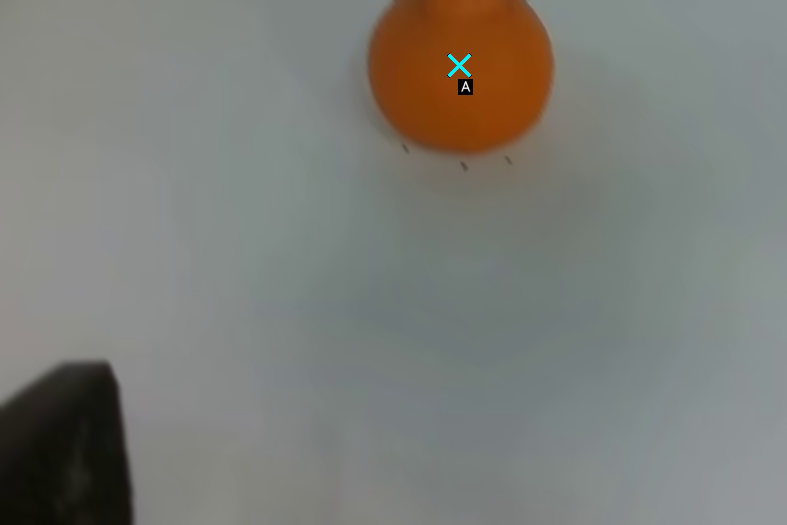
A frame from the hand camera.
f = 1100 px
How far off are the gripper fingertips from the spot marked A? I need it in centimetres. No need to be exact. About 34 centimeters
